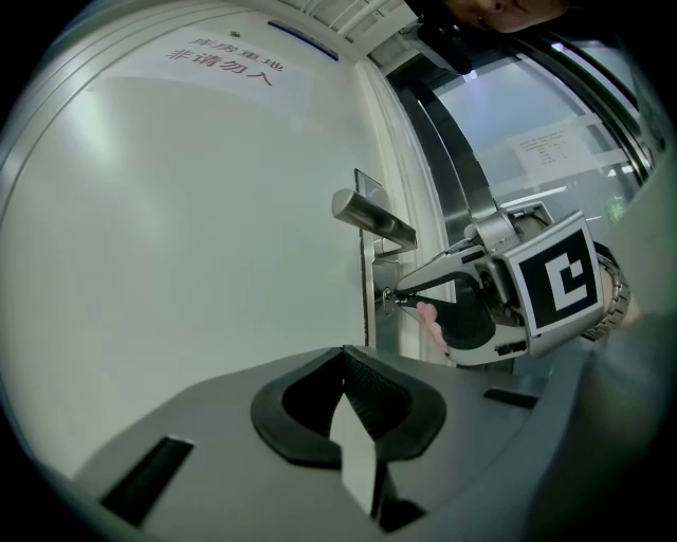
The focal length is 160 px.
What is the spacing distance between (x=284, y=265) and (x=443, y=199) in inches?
22.61

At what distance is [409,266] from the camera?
0.793 ft

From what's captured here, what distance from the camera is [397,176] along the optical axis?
269mm

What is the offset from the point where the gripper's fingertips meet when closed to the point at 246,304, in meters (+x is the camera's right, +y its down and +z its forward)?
(-0.080, -0.027, 0.003)

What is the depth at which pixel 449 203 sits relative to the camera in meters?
0.46

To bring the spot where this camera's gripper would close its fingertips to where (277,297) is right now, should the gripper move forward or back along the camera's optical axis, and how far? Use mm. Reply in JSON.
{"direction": "forward", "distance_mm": 20}

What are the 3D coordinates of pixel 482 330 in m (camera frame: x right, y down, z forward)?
(0.114, 0.048, 0.097)

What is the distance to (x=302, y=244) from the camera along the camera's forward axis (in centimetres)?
15.3

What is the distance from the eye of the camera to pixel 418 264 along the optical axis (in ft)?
0.80

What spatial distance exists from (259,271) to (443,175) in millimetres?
665

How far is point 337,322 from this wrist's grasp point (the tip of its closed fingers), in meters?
0.06

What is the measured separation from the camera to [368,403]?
76 millimetres

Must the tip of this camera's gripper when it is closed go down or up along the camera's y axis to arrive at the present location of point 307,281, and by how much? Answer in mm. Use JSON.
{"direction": "up", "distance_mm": 43}

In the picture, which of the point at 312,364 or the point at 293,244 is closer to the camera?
the point at 312,364

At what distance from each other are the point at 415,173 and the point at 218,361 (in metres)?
0.43

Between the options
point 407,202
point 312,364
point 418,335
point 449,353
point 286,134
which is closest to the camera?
point 312,364

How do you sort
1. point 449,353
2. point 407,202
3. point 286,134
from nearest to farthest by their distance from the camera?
point 449,353 < point 286,134 < point 407,202

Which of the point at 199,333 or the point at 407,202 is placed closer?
the point at 199,333

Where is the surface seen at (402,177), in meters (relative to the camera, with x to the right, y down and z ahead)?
(0.122, -0.179, 0.270)

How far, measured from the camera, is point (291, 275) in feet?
0.47

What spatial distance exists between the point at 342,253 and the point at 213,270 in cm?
13.0

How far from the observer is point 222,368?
3.61 inches

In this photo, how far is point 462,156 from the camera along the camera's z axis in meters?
0.48

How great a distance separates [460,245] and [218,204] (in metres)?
0.23

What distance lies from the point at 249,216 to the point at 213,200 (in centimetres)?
3.3

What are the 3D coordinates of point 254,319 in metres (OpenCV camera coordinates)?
(-0.067, 0.039, 0.115)
